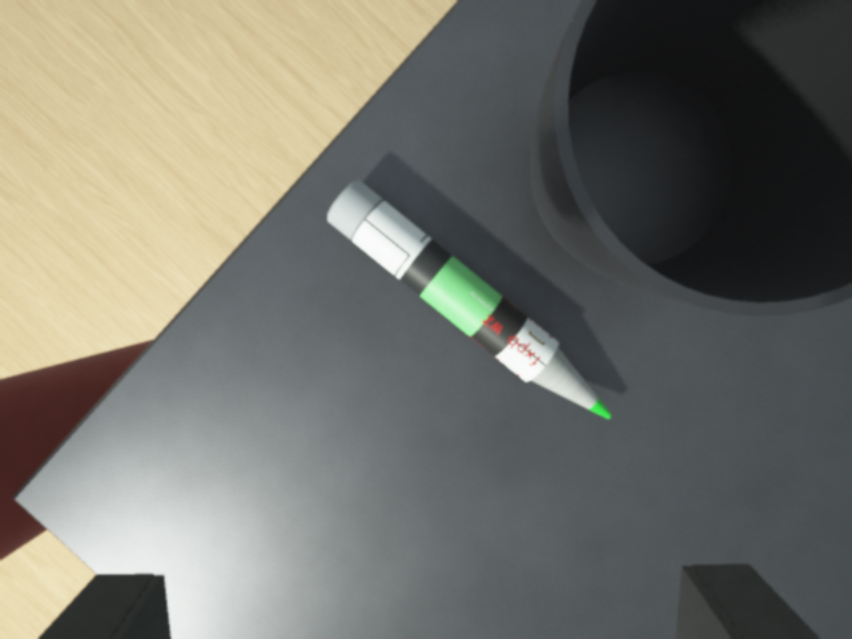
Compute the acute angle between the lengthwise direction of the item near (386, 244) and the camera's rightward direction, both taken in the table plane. Approx. 39°.
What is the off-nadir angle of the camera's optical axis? Approx. 6°.
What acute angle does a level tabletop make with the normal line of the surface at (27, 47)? Approx. 90°.
